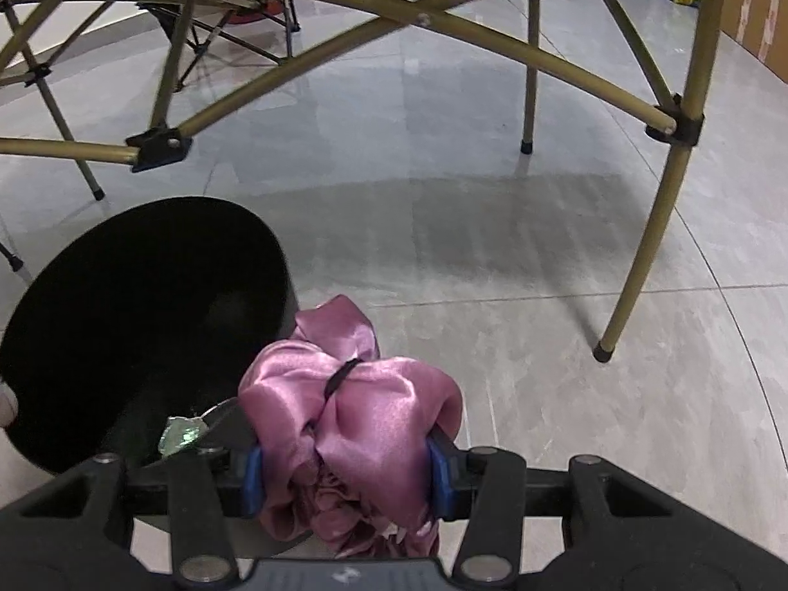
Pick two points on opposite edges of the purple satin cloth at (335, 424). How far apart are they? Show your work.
Real span ≈ 4.7 cm
Opposite edges: (243, 408), (425, 441)
Apparent span = sqrt((425 - 243)^2 + (441 - 408)^2) = 185 px
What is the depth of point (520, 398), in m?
0.493
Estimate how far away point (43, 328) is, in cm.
30.9
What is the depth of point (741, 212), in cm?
62.1
